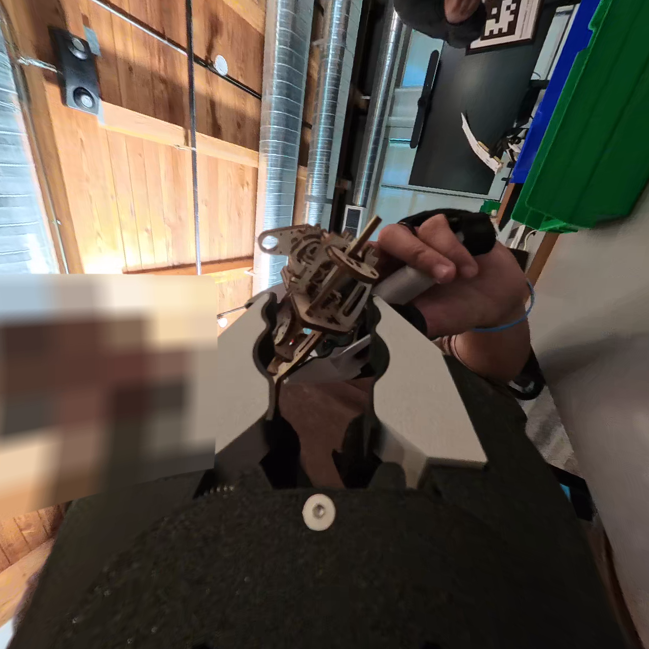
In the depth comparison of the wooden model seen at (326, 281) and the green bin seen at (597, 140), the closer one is the wooden model.
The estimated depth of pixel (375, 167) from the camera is 448.6cm.
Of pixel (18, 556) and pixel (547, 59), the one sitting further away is pixel (547, 59).
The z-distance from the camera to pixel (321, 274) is 13.8cm.
